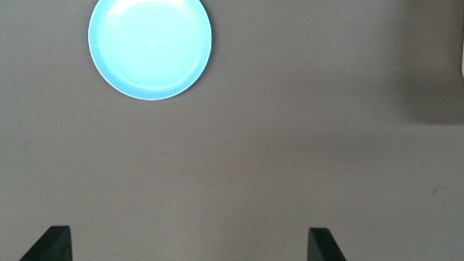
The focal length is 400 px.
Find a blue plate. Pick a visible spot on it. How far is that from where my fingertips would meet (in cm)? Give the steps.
Where the fingertips would meet: pixel (189, 250), depth ≈ 16.4 cm
Blue plate: pixel (150, 27), depth ≈ 60.9 cm
Ahead = object depth − fingertip depth = 60.9 − 16.4 = 44.5 cm
Right of the fingertips ≈ -8.7 cm
Down from the fingertips ≈ -17.0 cm
Distance = √(ahead² + right² + down²) = √(44.5² + (-8.7)² + (-17.0)²) = 48.4 cm
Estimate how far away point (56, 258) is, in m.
0.136
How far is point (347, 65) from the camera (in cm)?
61.3
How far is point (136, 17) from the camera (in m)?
0.608
